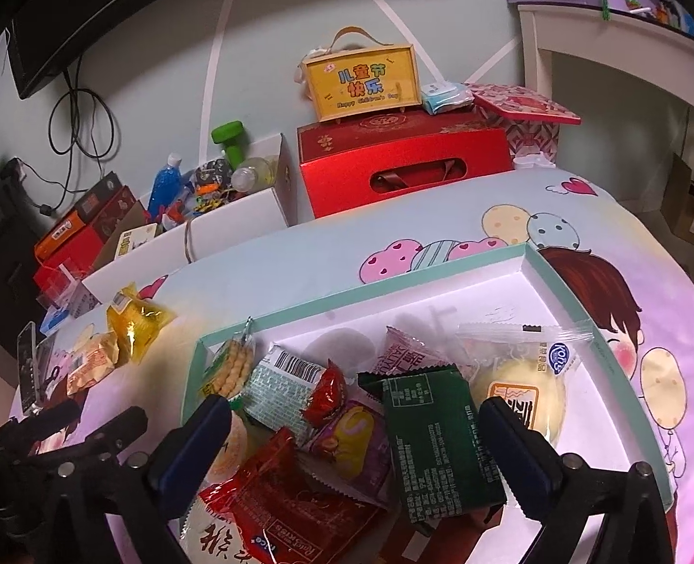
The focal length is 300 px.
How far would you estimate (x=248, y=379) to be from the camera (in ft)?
0.619

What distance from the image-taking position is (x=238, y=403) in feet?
0.581

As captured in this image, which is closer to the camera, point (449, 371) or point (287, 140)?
point (449, 371)

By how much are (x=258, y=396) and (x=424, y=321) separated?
0.132 metres

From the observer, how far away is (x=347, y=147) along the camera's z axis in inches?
16.08

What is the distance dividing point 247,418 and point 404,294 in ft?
0.486

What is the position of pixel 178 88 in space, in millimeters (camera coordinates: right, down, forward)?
(-366, -434, 475)

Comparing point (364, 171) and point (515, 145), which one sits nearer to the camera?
point (364, 171)

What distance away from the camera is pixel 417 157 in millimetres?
403

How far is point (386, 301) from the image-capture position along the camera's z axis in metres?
0.232

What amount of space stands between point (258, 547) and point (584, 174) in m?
1.183

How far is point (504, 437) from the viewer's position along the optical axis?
0.077 meters

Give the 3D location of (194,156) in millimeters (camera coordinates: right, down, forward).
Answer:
(-356, -303, 593)

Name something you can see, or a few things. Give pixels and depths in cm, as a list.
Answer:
- dark green packet (437, 440): 10.3 cm
- mint-rimmed white tray (444, 271): 22.6 cm
- red packet (294, 510): 10.9 cm

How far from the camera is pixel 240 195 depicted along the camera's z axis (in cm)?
50.2

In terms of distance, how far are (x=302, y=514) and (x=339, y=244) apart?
25.6 centimetres

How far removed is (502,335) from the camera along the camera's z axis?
15.0 centimetres

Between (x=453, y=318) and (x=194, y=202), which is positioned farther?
(x=194, y=202)
